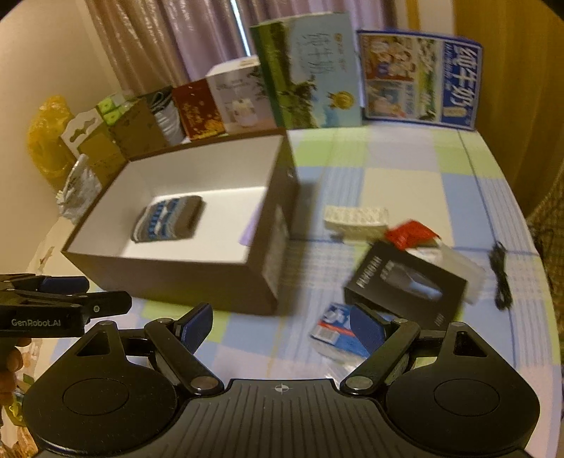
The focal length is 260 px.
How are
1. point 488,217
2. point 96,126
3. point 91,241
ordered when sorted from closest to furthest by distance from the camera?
point 488,217
point 91,241
point 96,126

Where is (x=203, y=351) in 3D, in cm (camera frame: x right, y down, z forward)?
(-9.6, 13.7, 30.2)

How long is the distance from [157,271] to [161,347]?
0.745ft

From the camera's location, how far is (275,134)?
1.240ft

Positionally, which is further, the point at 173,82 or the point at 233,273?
the point at 173,82

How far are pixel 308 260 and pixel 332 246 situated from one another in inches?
1.58

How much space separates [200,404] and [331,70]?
56.8 cm

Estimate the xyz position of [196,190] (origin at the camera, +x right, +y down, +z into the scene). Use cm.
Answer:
(-16.6, -10.5, 50.0)

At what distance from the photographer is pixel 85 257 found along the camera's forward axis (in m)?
0.300

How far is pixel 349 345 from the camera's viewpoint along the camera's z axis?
0.747 feet

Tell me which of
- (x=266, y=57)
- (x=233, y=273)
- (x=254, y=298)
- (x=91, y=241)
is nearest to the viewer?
(x=233, y=273)

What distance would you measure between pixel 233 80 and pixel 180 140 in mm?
1121

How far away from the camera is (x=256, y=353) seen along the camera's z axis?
0.289m

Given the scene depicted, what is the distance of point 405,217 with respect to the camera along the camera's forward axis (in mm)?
364

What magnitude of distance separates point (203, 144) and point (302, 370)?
37.2 centimetres

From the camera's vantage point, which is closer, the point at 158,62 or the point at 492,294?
the point at 492,294

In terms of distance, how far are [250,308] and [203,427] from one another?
271mm

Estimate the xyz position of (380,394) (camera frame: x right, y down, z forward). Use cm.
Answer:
(2.5, 3.8, 5.5)

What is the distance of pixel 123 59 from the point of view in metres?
1.201

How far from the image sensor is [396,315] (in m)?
0.240

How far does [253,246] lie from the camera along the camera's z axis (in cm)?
24.4

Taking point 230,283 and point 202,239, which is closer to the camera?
point 230,283

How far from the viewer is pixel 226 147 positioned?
0.411 m
